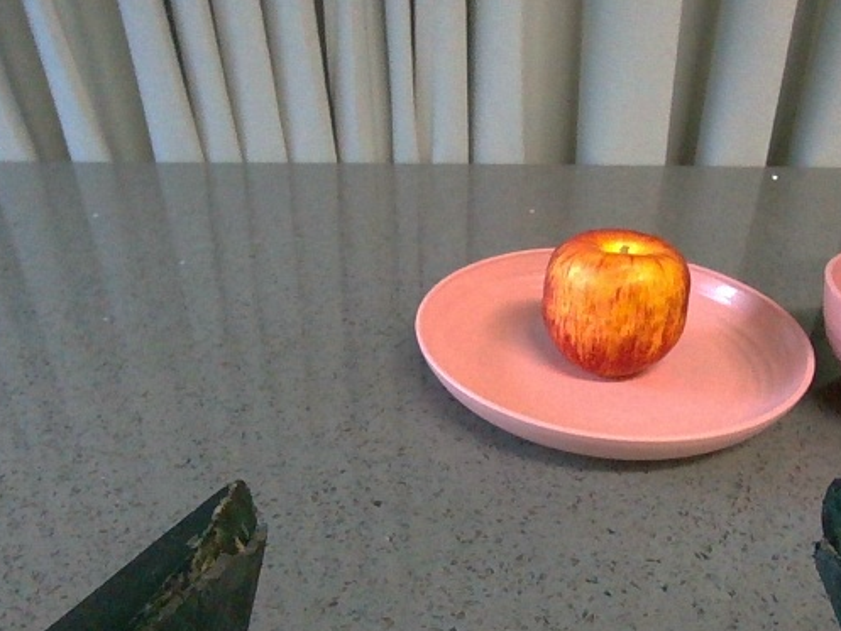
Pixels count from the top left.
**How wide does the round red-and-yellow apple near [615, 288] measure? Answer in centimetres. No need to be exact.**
approximately 6 cm

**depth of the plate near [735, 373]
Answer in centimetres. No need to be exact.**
approximately 33 cm

